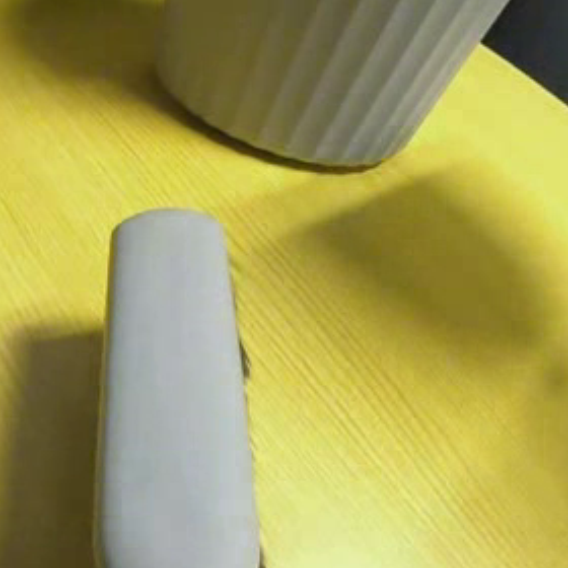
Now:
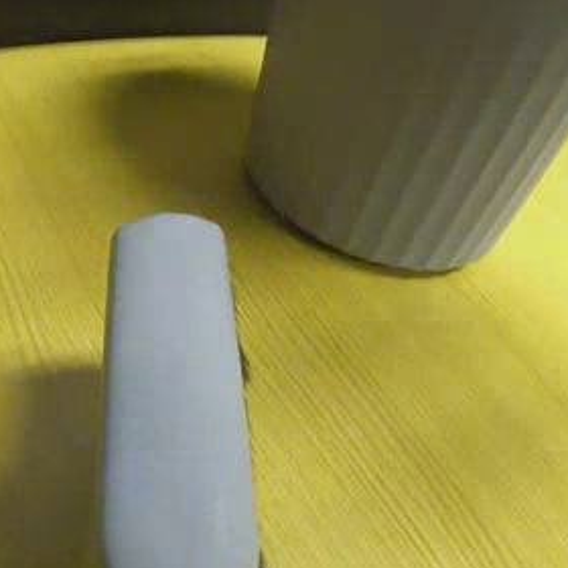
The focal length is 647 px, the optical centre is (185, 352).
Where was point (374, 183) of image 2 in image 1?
[284, 85]
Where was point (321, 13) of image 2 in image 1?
out of view
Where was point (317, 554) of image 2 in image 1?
[261, 448]
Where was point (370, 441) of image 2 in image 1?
[300, 335]
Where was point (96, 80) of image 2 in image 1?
out of view
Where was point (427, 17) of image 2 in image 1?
out of view
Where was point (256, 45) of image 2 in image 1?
out of view
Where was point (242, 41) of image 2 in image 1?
out of view
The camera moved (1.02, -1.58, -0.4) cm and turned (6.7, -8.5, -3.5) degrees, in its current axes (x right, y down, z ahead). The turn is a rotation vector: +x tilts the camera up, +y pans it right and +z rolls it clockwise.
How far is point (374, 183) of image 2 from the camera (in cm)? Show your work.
Match in image 1: (284, 85)
Lens distortion: too large to triangulate
Estimated depth ≈ 31.6 cm
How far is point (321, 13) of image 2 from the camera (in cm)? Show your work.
Match in image 1: out of view, so can't triangulate
Estimated depth ≈ 27.0 cm
